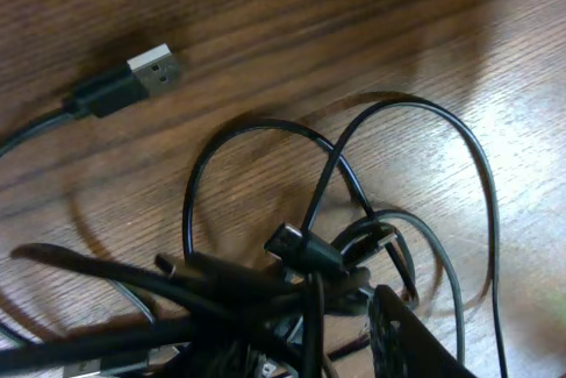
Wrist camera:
The maximum extent of the USB plug at (147, 76) is roughly 3.4 cm.
The camera sees the USB plug at (147, 76) at a depth of 11.3 cm.
Measured across, the USB plug at (147, 76) comes to 1.2 cm.
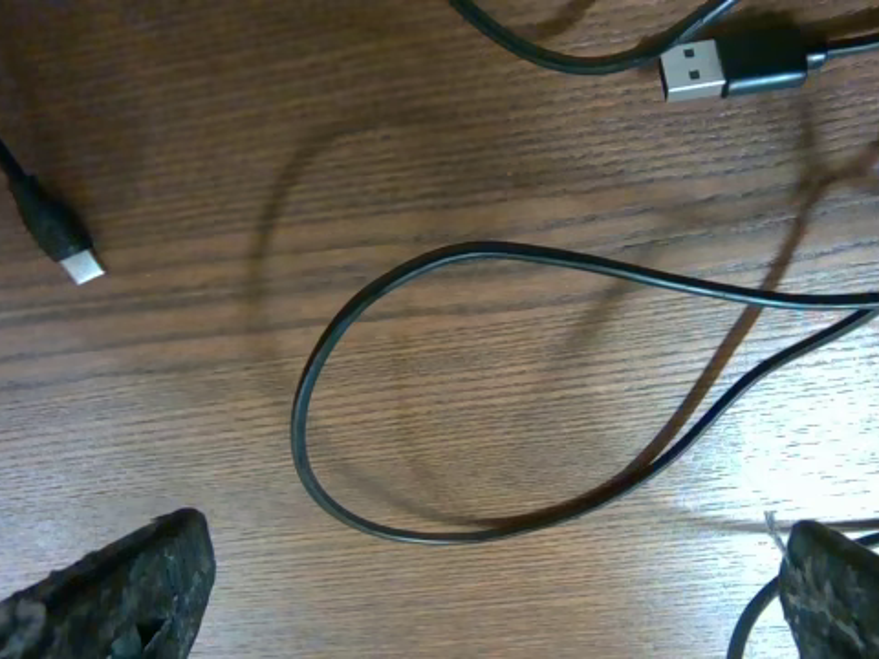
The camera sees the small plug at (54, 226) at a depth of 15.0 cm.
Measured across, the small plug at (54, 226) comes to 1.2 cm.
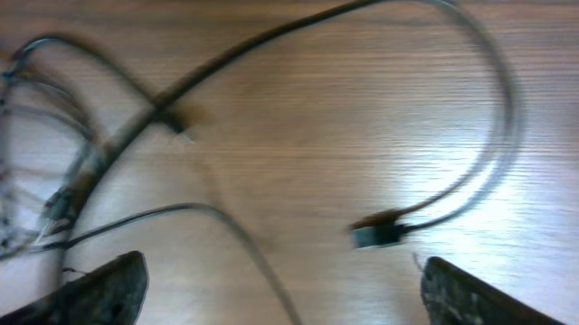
The camera sees the small plug at (376, 231) at a depth of 18.4 cm.
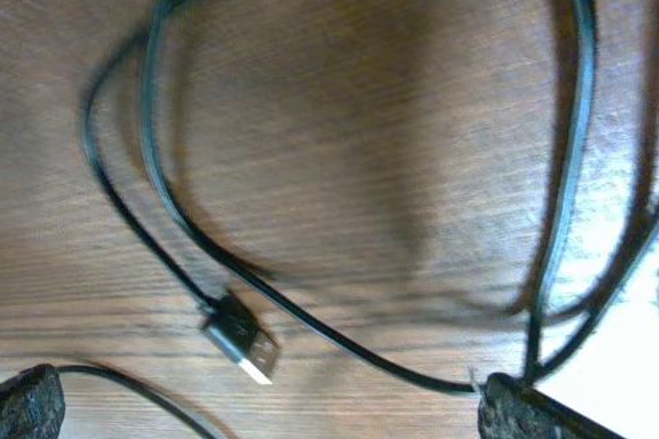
The camera sees the plug at a depth of 13.4 cm.
